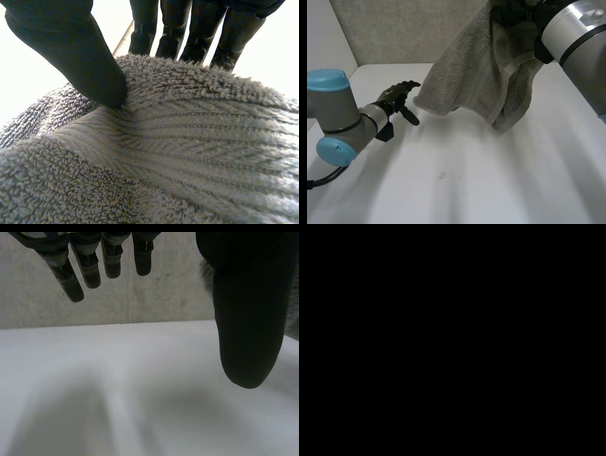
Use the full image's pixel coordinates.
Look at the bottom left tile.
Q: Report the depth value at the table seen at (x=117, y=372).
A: 38.7 centimetres
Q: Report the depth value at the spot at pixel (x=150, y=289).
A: 64.2 centimetres
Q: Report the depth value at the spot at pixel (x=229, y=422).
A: 29.0 centimetres
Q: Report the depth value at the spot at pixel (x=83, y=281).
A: 55.2 centimetres
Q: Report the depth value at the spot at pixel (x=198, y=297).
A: 72.5 centimetres
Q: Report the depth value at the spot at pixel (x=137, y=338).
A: 53.8 centimetres
